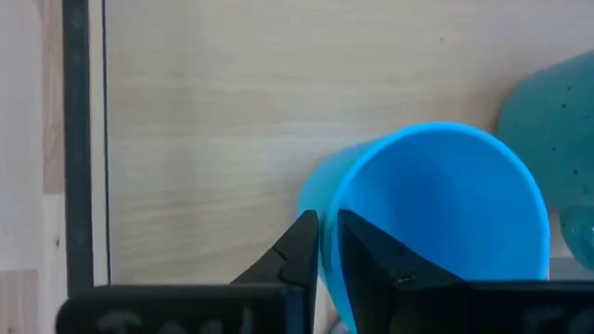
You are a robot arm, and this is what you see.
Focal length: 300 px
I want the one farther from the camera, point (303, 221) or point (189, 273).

point (189, 273)

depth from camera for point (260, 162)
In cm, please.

18.7 cm

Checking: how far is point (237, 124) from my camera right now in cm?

18.5 cm

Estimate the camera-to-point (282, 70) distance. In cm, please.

19.0 cm

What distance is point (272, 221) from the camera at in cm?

18.7 cm

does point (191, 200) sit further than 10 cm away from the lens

yes

